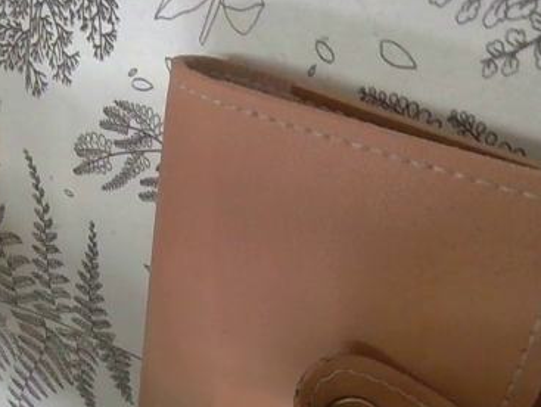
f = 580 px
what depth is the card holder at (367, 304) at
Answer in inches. Somewhere near 3.5 in.
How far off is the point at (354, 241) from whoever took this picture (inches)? Roughly 3.4 in.
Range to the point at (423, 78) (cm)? Maybe 9.1 cm.
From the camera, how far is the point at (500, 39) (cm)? I'd say 8.3 cm.
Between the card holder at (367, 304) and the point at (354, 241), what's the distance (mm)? Approximately 10 mm.
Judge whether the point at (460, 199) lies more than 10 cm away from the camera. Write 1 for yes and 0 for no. 0
